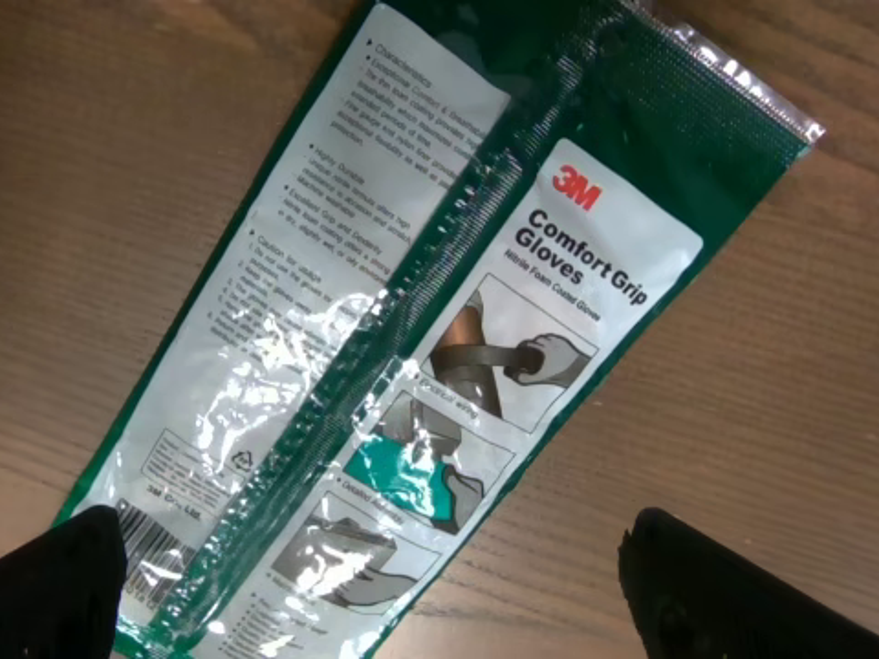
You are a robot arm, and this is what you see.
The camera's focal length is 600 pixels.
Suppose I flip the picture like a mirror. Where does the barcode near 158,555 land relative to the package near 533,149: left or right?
right
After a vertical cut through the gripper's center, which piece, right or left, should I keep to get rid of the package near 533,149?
left
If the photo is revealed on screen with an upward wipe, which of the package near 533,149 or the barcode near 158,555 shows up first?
the barcode
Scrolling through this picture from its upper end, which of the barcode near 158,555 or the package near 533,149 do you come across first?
the package
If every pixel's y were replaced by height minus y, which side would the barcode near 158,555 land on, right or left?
left
